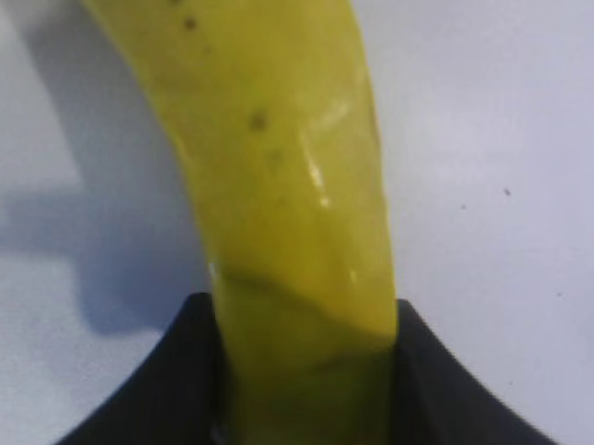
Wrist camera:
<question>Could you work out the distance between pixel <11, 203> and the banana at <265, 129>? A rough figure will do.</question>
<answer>0.06 meters.</answer>
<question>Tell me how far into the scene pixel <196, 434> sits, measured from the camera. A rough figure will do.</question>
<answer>0.07 meters.</answer>
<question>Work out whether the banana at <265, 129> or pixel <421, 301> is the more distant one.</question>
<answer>Pixel <421, 301>.</answer>
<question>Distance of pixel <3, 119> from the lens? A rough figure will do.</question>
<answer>0.10 meters.</answer>
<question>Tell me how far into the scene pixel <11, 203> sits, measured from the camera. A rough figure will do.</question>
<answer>0.11 meters.</answer>
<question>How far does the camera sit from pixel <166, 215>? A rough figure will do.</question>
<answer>0.12 meters.</answer>
